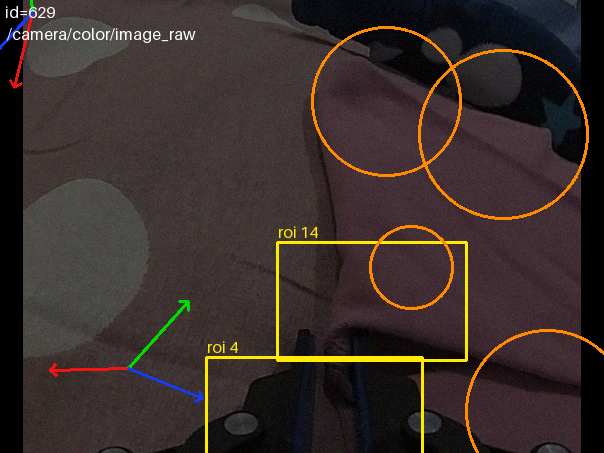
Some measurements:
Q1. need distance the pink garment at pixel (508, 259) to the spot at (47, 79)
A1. around 24.8 cm

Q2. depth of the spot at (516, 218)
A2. around 18.1 cm

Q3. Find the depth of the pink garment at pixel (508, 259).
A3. around 15.9 cm

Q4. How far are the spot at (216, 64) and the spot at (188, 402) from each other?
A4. around 18.5 cm

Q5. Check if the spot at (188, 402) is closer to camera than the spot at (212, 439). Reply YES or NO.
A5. NO

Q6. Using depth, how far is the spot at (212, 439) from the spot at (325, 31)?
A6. around 30.9 cm

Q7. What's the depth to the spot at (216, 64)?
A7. around 22.3 cm

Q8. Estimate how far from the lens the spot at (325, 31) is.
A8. around 30.7 cm

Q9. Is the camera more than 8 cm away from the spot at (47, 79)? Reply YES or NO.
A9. YES

